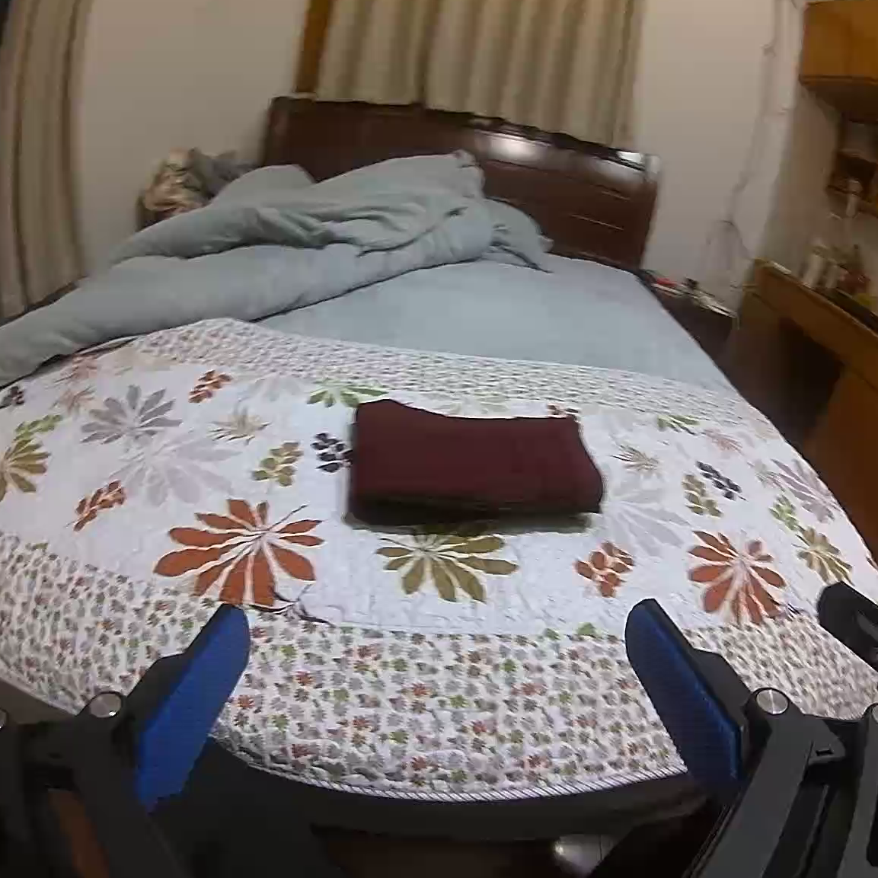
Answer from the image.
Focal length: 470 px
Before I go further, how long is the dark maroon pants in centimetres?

31.1

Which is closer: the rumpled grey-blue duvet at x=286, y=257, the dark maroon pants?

dark maroon pants

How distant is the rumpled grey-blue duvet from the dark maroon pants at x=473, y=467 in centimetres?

80.8

